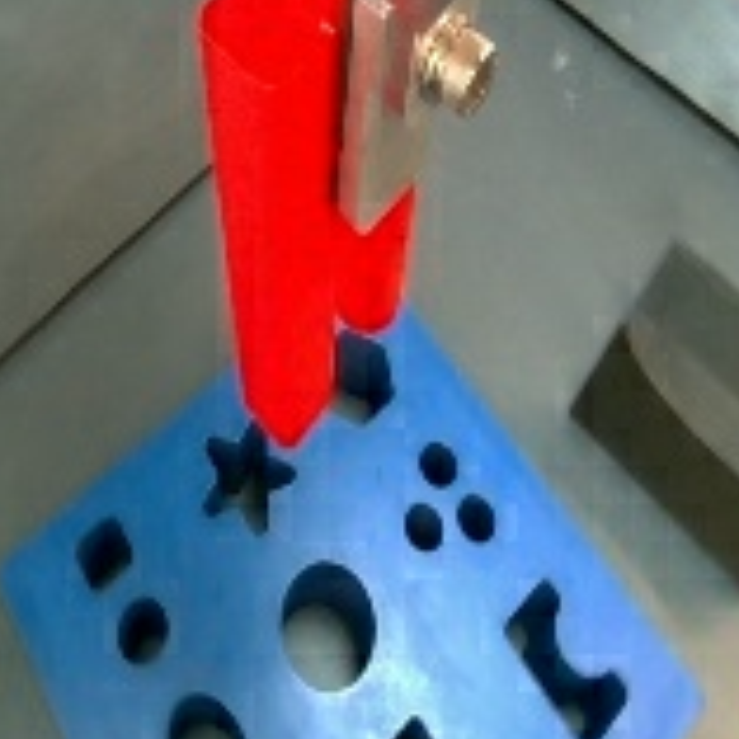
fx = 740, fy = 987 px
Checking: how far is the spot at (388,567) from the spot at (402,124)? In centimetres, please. 24.5 centimeters
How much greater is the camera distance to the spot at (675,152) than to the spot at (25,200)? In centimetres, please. 15.3 centimeters
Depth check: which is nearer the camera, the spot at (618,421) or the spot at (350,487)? the spot at (350,487)
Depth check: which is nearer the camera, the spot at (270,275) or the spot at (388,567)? the spot at (270,275)
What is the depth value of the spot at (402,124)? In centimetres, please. 13.1 centimeters
